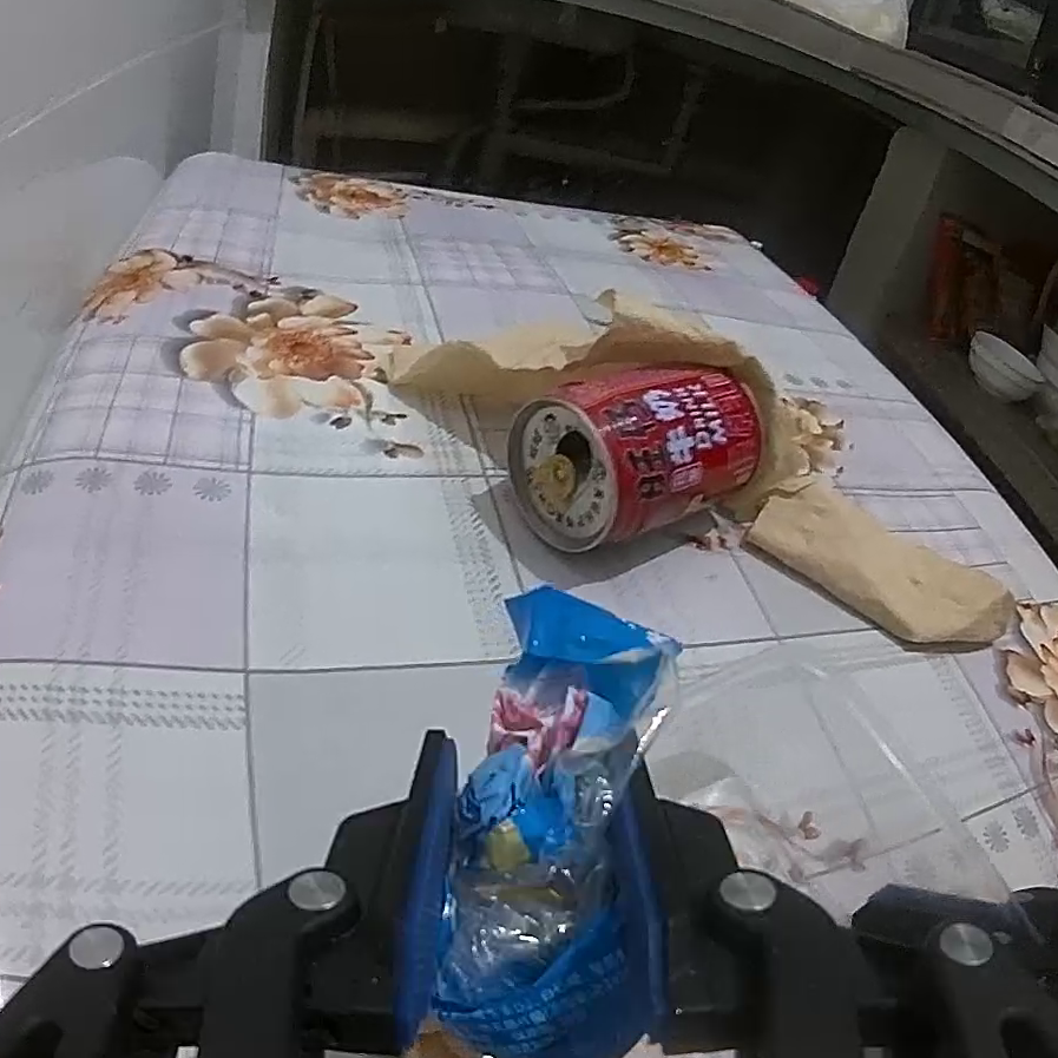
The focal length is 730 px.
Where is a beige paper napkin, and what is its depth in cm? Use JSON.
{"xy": [927, 599], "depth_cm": 28.9}
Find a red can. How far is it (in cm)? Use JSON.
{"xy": [612, 455], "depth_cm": 24.0}
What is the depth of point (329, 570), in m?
0.25
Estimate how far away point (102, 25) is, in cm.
27.9
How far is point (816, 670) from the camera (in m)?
0.27
